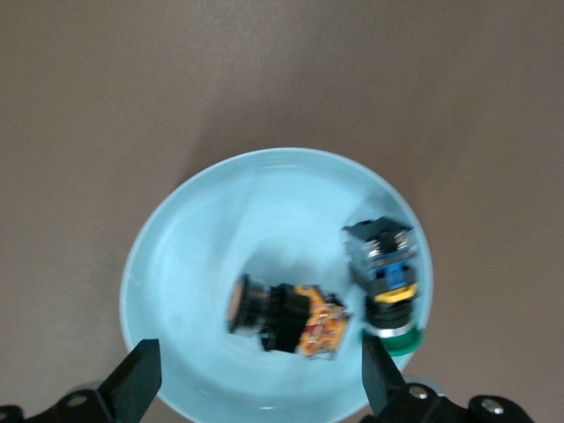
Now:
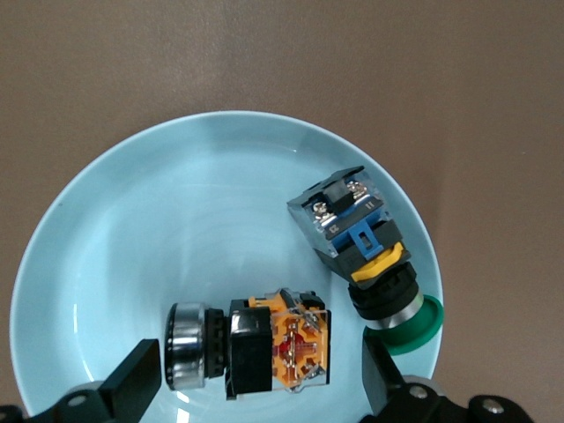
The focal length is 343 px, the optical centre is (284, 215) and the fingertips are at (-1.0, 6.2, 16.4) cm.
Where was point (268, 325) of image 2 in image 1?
[307, 310]
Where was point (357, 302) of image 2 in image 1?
[368, 313]
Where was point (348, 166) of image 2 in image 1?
[396, 215]
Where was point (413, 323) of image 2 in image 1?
[399, 339]
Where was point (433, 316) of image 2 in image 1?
[413, 339]
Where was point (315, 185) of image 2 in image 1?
[368, 222]
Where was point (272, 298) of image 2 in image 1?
[311, 290]
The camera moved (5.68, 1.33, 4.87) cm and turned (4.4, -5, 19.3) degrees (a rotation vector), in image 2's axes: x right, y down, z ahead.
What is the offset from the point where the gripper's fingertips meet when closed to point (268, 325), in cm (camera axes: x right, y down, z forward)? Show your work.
In image 1: (307, 310)
Lens distortion: small
Corrected for the turn = (307, 310) rotated by (-4.4, 5, -19.3) degrees = (374, 321)
Shift in x = 374 - 268 = 106 px
Pixels from centre = 374 - 284 = 90 px
Depth = (focal length * move right - pixels from centre * move ahead) / shift = (343 * 5.68 - 90 * 4.87) / 106 = (1948.24 - 438.3) / 106 = 1509.94 / 106 = 14.2 cm
Right of the camera = (x - centre x) * depth / focal length = (268 - 284) * 14.2 / 343 = -0.7 cm
Down from the camera = (y - centre y) * depth / focal length = (325 - 215) * 14.2 / 343 = 4.6 cm
Offset = (right, down, depth) - fingertips = (-0.7, 4.6, 14.2) - (-1.0, 6.2, 16.4) = (0.3, -1.6, -2.2) cm
Would the fingertips close on that exact spot? no
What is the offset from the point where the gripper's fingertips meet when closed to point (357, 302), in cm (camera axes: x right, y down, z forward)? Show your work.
In image 1: (368, 313)
Lens distortion: small
Corrected for the turn = (368, 313) rotated by (-4.4, 5, -19.3) degrees = (436, 305)
Shift in x = 436 - 357 = 79 px
Pixels from centre = 436 - 284 = 152 px
Depth = (focal length * move right - pixels from centre * move ahead) / shift = (343 * 5.68 - 152 * 4.87) / 79 = (1948.24 - 740.24) / 79 = 1208 / 79 = 15.3 cm
Right of the camera = (x - centre x) * depth / focal length = (357 - 284) * 15.3 / 343 = 3.3 cm
Down from the camera = (y - centre y) * depth / focal length = (302 - 215) * 15.3 / 343 = 3.9 cm
Offset = (right, down, depth) - fingertips = (3.3, 3.9, 15.3) - (-1.0, 6.2, 16.4) = (4.3, -2.3, -1.1) cm
Would the fingertips close on that exact spot? no
